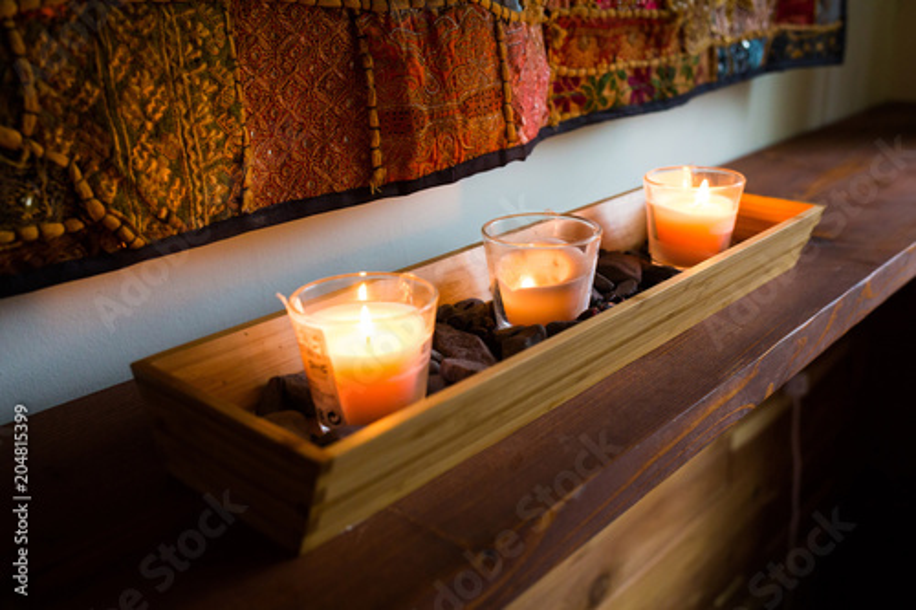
[request] Which is closest to the camera between the dark brown pebble located at (460,345) and the orange candle wax located at (374,356)?
[reply] orange candle wax
[request] Of point (370,125) and the rectangular wooden tray located at (451,416), is the latter farther from the camera? Answer yes or no.
[reply] No
[request] Would the glass votive holder located at (365,343) be more than 14 inches from the camera in this shot? Answer yes or no.
[reply] Yes
[request] Depth reading at point (321,65) in inches? Digits only.
[reply] 22.7
[request] Please report the distance between the lens and point (314,24). Answer in inches. Digits only.
[reply] 22.3
[request] Say how far the orange candle wax located at (374,356) is from the dark brown pebble located at (460,345). Answer in inches. Digits only.
[reply] 3.6
